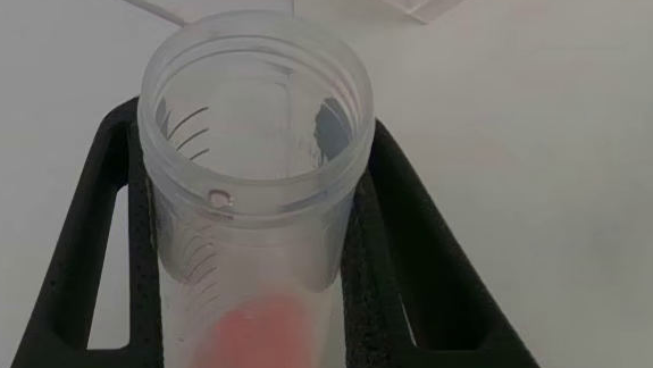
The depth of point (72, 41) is 34cm.
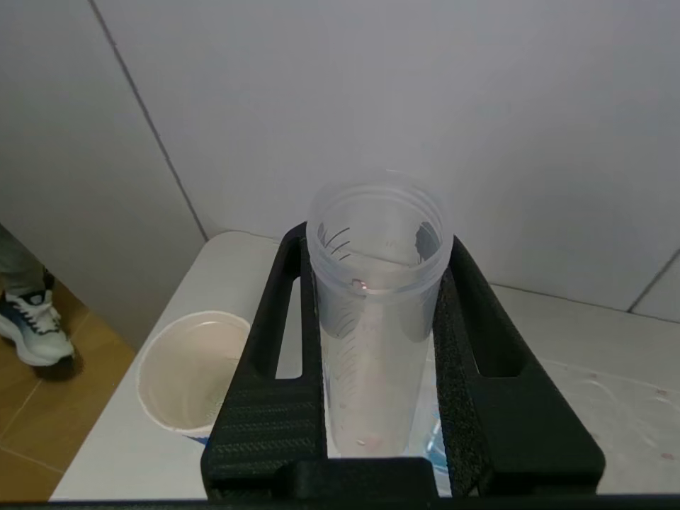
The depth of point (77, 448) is 109cm.
